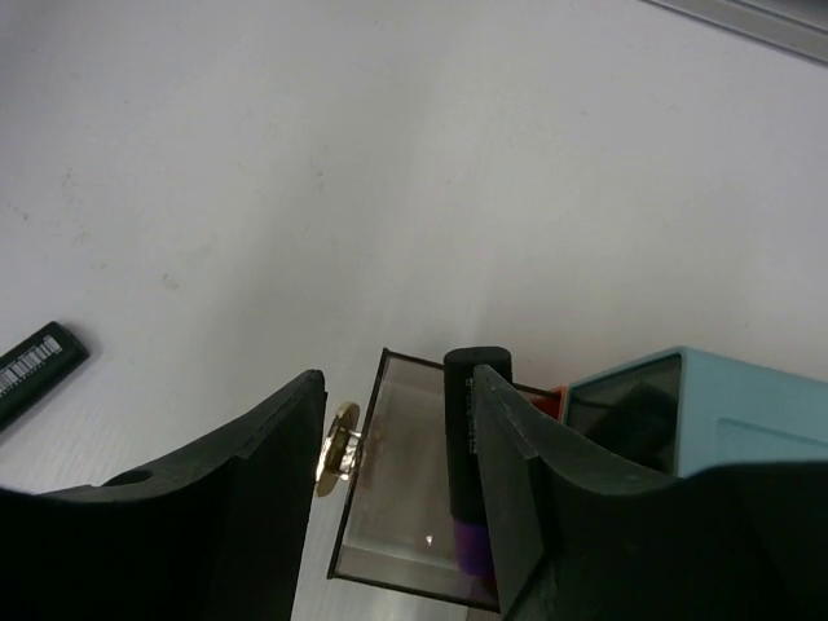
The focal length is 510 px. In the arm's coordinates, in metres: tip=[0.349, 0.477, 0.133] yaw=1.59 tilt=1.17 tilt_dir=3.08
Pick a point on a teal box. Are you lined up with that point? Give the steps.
Teal box: at (682, 410)
Spot straight below the gripper: (372, 415)
Error right in the picture ~ 0.058 m
Error up in the picture ~ -0.013 m
Picture right, in the arm's axes = (cos(yaw), sin(yaw)) = (cos(1.59), sin(1.59)) = (-0.019, 1.000)
Picture up, in the arm's axes = (-sin(yaw), cos(yaw)) = (-1.000, -0.019)
Move = error right * picture right + error up * picture up = 0.058 * (-0.019, 1.000) + (-0.013) * (-1.000, -0.019) = (0.012, 0.058) m
New position = tip + move = (0.349, 0.477) + (0.012, 0.058) = (0.361, 0.535) m
Length of the move = sqrt(0.012**2 + 0.058**2) = 0.059 m
Lined up (within 0.02 m)? 0.059 >= 0.02, so no
